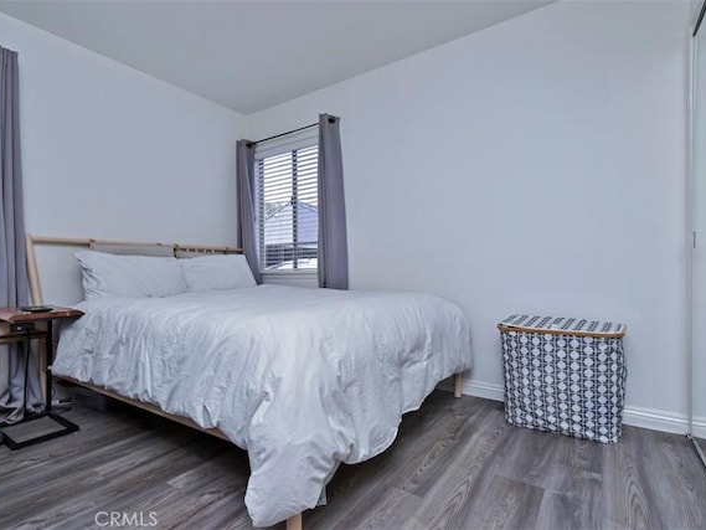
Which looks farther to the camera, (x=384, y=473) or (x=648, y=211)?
(x=648, y=211)

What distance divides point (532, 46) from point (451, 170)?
86 centimetres

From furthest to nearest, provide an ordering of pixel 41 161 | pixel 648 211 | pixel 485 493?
pixel 41 161 > pixel 648 211 > pixel 485 493

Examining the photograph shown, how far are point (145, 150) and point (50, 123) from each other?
25.1 inches

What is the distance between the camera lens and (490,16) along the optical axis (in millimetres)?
2441

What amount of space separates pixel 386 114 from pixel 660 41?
5.36 ft

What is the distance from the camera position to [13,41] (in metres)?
2.36

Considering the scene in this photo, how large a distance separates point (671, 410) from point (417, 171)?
2.00 metres

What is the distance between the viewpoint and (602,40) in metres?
2.18

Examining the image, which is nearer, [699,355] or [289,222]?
[699,355]

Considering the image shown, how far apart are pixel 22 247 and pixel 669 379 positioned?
365cm

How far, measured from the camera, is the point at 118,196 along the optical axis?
2.87 meters

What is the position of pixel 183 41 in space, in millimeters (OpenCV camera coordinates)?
(-1164, -1527, 2634)

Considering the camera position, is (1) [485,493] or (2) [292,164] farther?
(2) [292,164]

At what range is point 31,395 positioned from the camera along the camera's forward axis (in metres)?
2.27

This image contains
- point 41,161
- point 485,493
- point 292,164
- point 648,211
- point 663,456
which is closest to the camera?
point 485,493

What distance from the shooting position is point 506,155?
2.47 metres

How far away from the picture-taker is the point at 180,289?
2720 mm

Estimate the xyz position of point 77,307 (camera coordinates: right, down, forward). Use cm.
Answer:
(-160, 25, 223)

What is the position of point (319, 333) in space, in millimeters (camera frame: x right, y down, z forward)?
(-119, 240, 1364)

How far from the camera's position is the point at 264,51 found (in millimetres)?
2770

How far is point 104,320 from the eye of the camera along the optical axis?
198 cm

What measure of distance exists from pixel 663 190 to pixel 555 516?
168 cm
